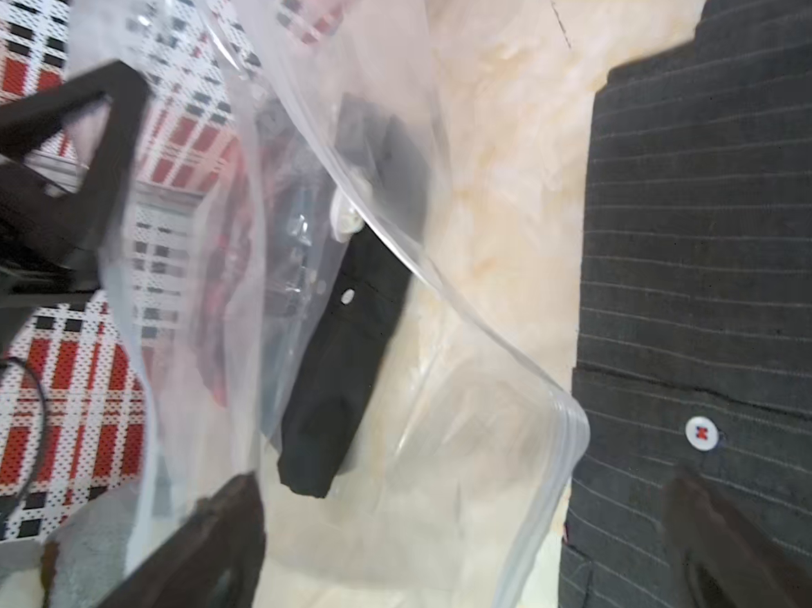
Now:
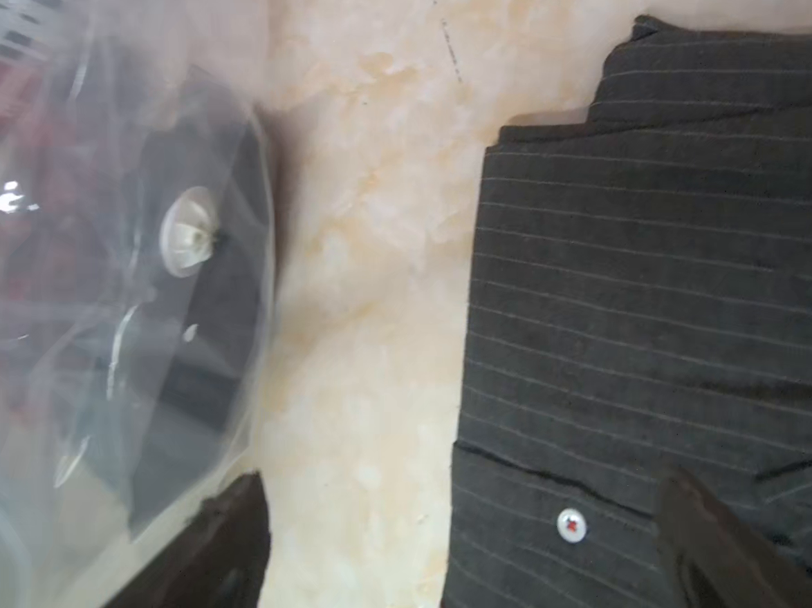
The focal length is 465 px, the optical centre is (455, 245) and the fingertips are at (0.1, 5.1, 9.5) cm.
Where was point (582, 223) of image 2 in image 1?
[695, 132]
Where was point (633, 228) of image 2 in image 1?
[749, 122]
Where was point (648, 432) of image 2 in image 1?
[783, 324]
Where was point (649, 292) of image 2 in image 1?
[772, 181]
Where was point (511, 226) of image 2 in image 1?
[622, 153]
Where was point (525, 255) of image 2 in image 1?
[637, 175]
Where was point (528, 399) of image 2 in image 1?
[647, 310]
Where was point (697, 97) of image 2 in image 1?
out of view
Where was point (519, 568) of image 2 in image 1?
[646, 481]
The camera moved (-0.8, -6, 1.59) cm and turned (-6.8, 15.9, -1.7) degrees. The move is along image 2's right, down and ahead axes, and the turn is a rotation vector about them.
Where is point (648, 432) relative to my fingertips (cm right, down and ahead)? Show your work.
Same point in image 1: (783, 324)
Lens distortion: small
Corrected for the turn = (783, 324) rotated by (6.8, -15.9, 1.7) degrees = (614, 268)
Shift in y = 268 - 432 = -164 px
Pixels from centre = 268 - 245 = 23 px
Depth = (focal length × move down - pixels from centre × move ahead) / shift = (465 × (-6) - 23 × 1.59) / (-164) = (-2790 - 36.57) / (-164) = -2826.57 / (-164) = 17.2 cm
Right of the camera ≈ 7.2 cm
Down from the camera ≈ 6.5 cm
Offset = (right, down, depth) - fingertips = (7.2, 6.5, 17.2) - (0.1, 5.1, 9.5) = (7.1, 1.4, 7.7) cm
If I closed now, would that point be between the fingertips? no
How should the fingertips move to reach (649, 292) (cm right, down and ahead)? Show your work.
Same point in image 1: (772, 181)
Lens distortion: small
Corrected for the turn = (772, 181) rotated by (6.8, -15.9, 1.7) degrees = (616, 142)
Shift in y = 142 - 292 = -150 px
Pixels from centre = 142 - 245 = -103 px
Depth = (focal length × move down - pixels from centre × move ahead) / shift = (465 × (-6) - (-103) × 1.59) / (-150) = (-2790 - (-163.77)) / (-150) = -2626.23 / (-150) = 17.5 cm
Right of the camera = (x - centre x) × depth / focal length = (649 - 455) × 17.5 / 465 = 7.3 cm
Down from the camera = (y - centre y) × depth / focal length = (292 - 245) × 17.5 / 465 = 1.8 cm
Offset = (right, down, depth) - fingertips = (7.3, 1.8, 17.5) - (0.1, 5.1, 9.5) = (7.2, -3.3, 8.0) cm
If I closed now, would that point be between the fingertips? no
